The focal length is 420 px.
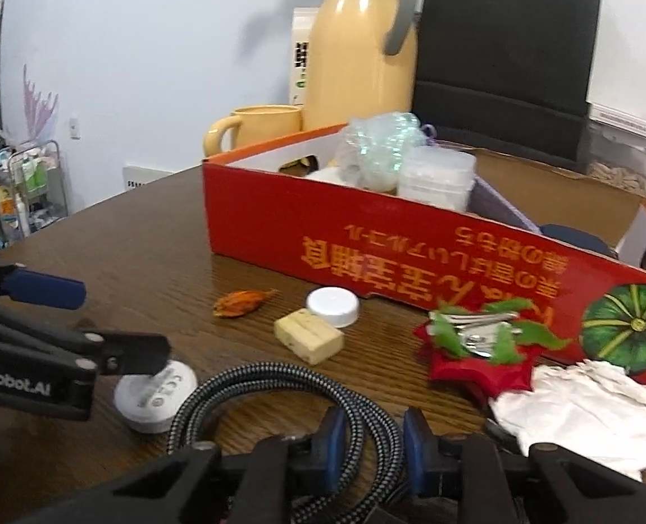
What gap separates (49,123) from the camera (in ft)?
4.876

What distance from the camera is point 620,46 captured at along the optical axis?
46.0cm

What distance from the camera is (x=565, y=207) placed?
36.9 centimetres

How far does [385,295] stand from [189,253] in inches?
6.31

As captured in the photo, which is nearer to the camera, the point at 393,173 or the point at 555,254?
the point at 555,254

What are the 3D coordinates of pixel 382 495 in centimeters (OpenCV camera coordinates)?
(1.7, 7.4, 11.7)

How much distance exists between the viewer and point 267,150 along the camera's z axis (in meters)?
0.342

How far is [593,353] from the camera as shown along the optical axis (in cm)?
19.0

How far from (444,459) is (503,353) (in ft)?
0.310

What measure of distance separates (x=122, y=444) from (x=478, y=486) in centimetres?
15.5

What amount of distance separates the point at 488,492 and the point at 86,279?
309 millimetres

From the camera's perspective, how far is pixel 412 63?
1.580 ft

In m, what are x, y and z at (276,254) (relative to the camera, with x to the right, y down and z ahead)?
(-0.032, -0.005, 0.281)

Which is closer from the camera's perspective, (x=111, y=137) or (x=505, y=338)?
(x=505, y=338)

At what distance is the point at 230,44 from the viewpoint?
0.863 m

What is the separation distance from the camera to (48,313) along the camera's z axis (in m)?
0.244

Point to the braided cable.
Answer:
(239, 392)

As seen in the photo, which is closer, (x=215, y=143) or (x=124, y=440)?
(x=124, y=440)
